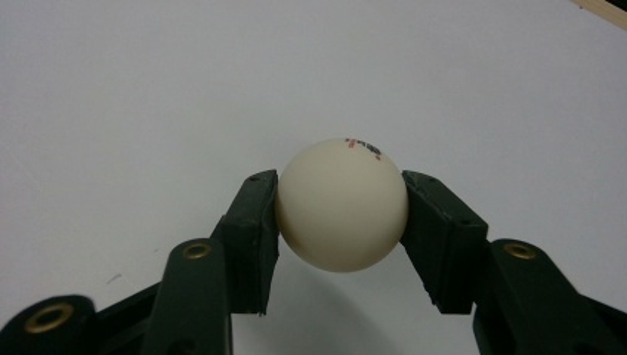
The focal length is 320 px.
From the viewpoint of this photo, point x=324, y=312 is 139mm away.
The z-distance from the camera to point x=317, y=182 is 80mm.
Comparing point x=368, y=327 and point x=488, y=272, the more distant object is point x=368, y=327.
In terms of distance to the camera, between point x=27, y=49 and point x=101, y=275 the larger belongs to point x=27, y=49.
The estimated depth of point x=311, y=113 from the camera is 189mm.
